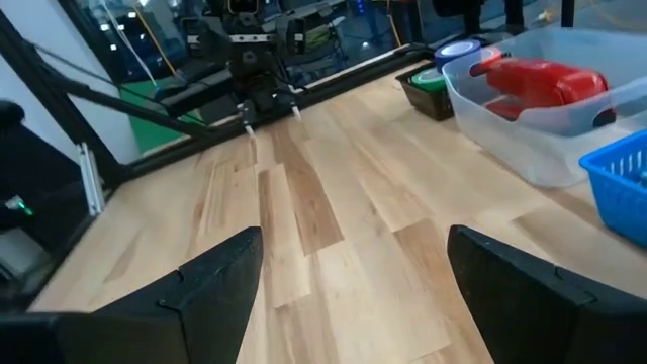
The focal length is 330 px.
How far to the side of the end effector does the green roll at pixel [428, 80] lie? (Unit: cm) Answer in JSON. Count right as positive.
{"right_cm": 12.8}
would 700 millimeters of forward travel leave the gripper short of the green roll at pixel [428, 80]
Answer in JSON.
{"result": false}
